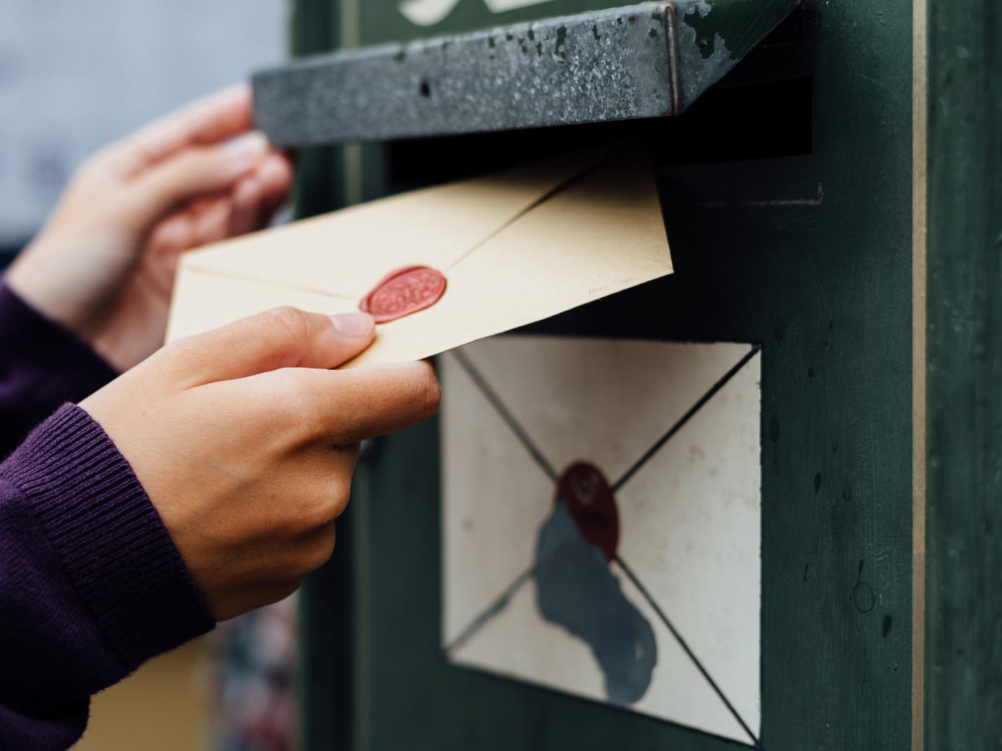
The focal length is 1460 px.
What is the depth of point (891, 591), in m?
0.43
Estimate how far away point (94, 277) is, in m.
0.70
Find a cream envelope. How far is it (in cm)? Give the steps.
Pixel: (457, 238)
Endpoints: (172, 302), (661, 222)
Size in pixels = √((661 - 172)² + (302 - 222)²) = 496 px
True size ≈ 16.5 cm
Depth = focal length × true size / size in pixels = 1460 × 16.5 / 496 = 48.6 cm
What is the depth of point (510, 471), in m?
0.55
